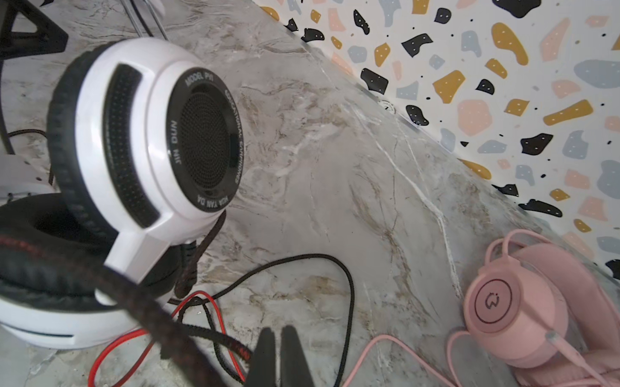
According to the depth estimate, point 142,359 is 27.9 cm from the camera.
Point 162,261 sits 14.7 cm from the camera.
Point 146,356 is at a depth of 28.3 cm.
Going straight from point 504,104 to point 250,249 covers 43.2 cm.
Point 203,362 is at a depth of 6.3 cm.
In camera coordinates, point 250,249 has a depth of 35.8 cm.
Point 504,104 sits 47.0 cm from the camera.
